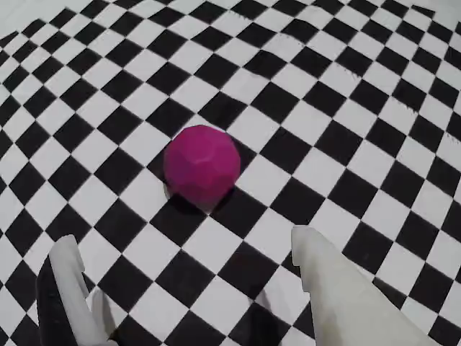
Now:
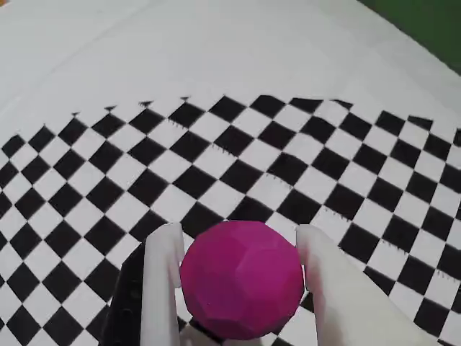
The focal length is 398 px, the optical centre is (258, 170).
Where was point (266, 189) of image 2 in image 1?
[279, 46]
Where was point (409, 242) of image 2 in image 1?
[418, 102]
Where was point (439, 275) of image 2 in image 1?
[448, 137]
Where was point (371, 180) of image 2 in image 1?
[378, 48]
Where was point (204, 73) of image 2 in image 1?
out of view
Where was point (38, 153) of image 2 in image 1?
[58, 31]
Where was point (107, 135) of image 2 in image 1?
[128, 9]
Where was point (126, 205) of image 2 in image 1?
[144, 61]
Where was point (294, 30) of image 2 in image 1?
out of view
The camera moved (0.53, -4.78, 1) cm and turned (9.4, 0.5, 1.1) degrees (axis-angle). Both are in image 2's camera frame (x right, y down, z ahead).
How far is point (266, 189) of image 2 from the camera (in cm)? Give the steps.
Same point in image 1: (279, 46)
Lens distortion: too large to triangulate
Depth ~ 23.1 cm
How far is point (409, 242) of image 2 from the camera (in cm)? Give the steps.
Same point in image 1: (418, 102)
Lens distortion: too large to triangulate
Depth ~ 21.3 cm
